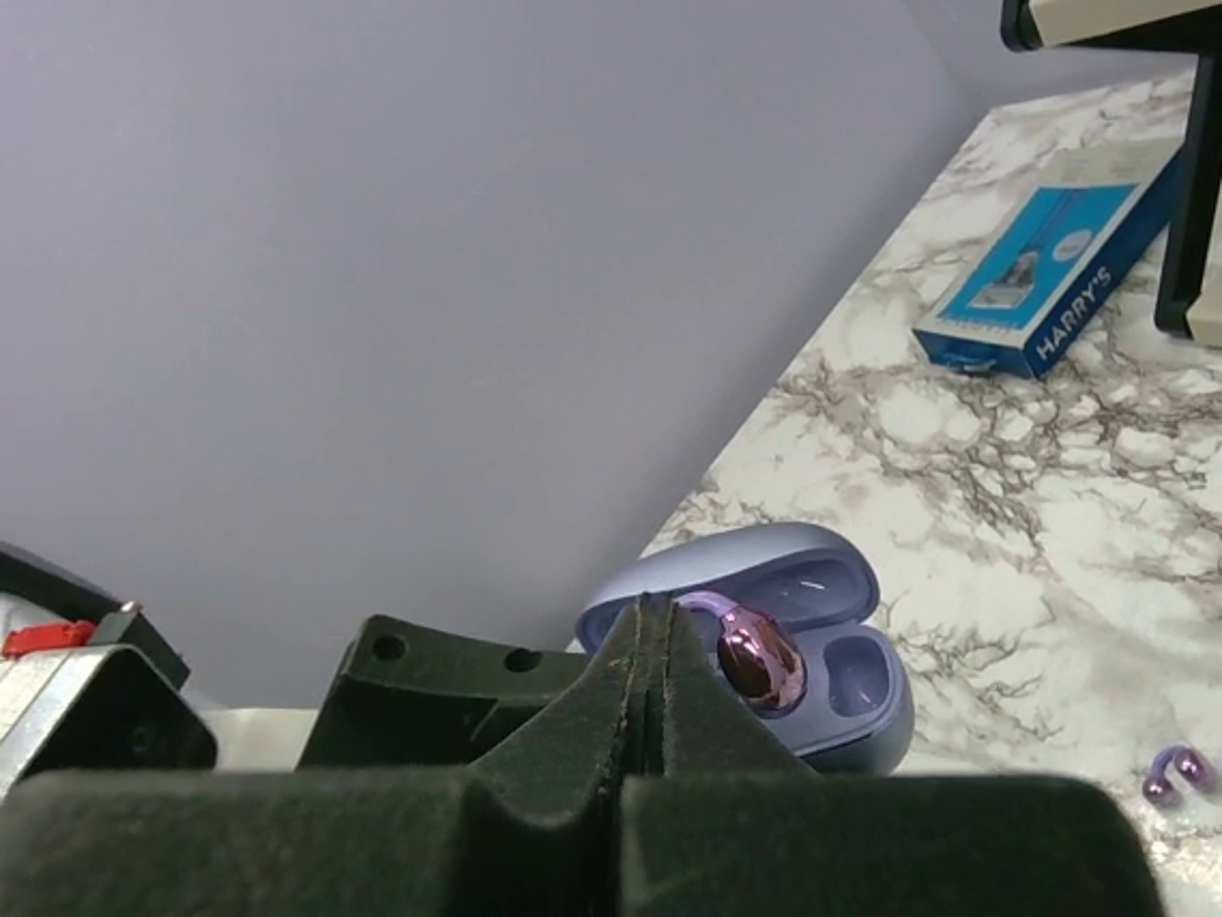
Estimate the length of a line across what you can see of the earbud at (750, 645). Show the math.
True size: about 2.4 cm
Opposite edges: (717, 593), (789, 707)
Size in the image = sqrt((789 - 717)^2 + (707 - 593)^2) = 135 px
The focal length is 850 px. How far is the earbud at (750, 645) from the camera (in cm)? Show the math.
Depth = focal length * true size / size in the image = 850 * 2.4 / 135 = 15.1 cm
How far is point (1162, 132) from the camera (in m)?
0.637
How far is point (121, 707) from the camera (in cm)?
17.1
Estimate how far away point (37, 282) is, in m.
0.563
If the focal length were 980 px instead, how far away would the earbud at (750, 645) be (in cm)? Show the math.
Depth = focal length * true size / size in the image = 980 * 2.4 / 135 = 17.4 cm
